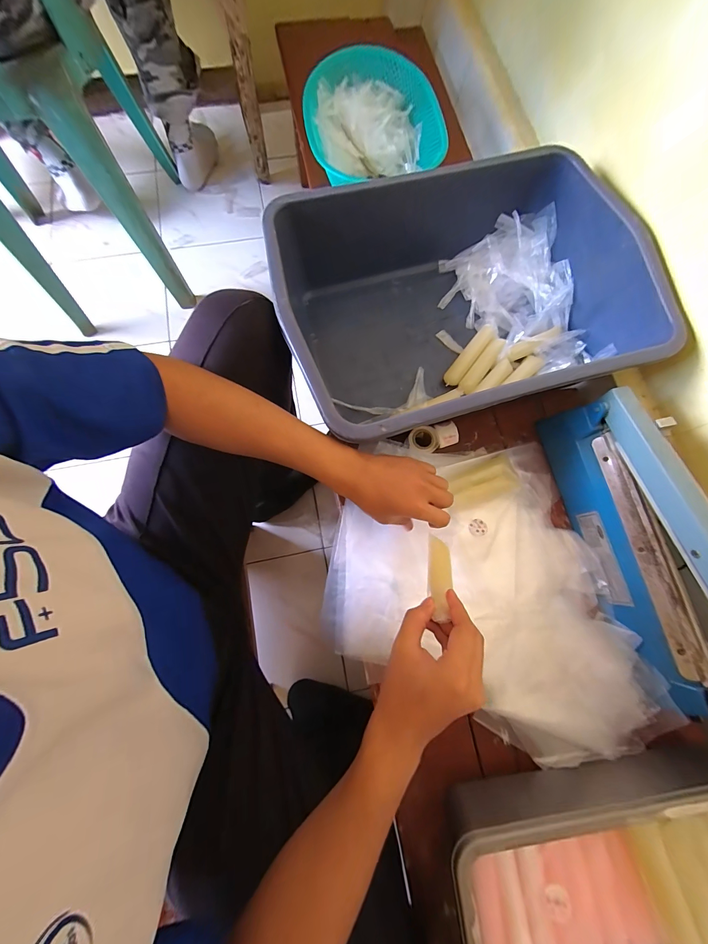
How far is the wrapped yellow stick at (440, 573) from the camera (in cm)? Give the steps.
Opposite edges: (440, 538), (440, 623)
Actual size ≈ 9.1 cm
Size in pixels = 623 - 538 = 85 px
Focal length ≈ 330 px
Depth = focal length * actual size / size in pixels = 330 * 9.1 / 85 = 35.3 cm
